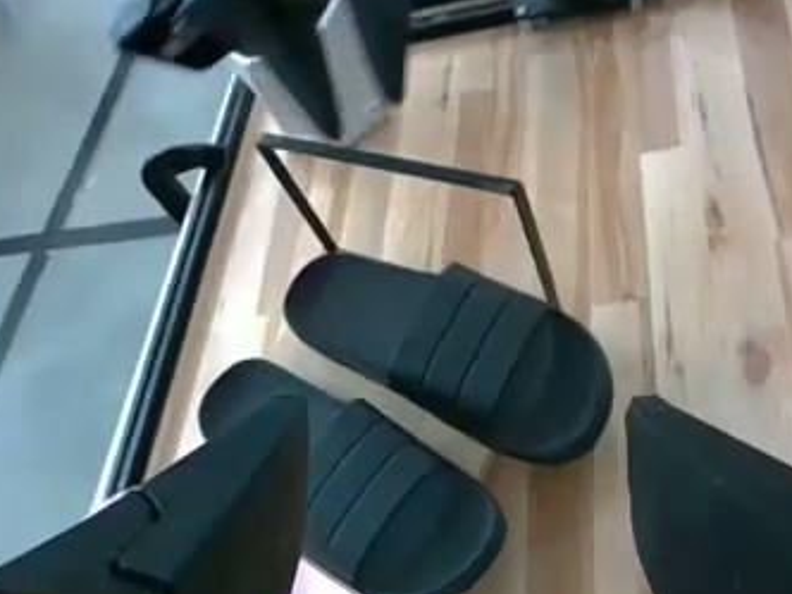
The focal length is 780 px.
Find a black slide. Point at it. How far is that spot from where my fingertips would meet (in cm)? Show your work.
Where the fingertips would meet: pixel (479, 434), depth ≈ 11.0 cm
Black slide: pixel (447, 337), depth ≈ 48.9 cm
Forward = object depth − fingertip depth = 48.9 − 11.0 = 37.9 cm
Right of the fingertips ≈ 1.5 cm
Down from the fingertips ≈ 0.5 cm
Straight-line distance = √(forward² + right² + down²) = √(37.9² + 1.5² + 0.5²) = 37.9 cm
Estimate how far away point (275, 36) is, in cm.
32.0
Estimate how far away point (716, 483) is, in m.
0.079
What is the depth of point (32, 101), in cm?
283.8
